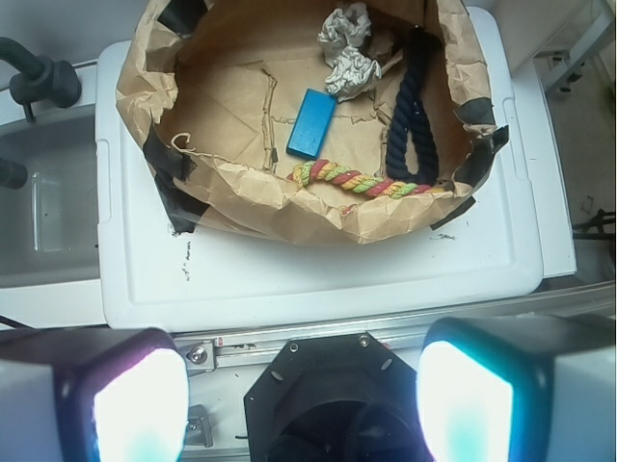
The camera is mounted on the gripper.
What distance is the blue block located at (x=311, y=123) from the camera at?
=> 28.7 centimetres
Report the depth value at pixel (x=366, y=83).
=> 27.4 centimetres
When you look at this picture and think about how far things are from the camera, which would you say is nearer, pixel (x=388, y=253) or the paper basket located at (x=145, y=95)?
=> the paper basket located at (x=145, y=95)
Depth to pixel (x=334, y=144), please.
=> 29.9 centimetres
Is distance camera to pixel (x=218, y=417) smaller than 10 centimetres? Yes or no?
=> no
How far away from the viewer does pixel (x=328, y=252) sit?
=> 28.8 centimetres
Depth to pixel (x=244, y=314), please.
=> 28.5 centimetres
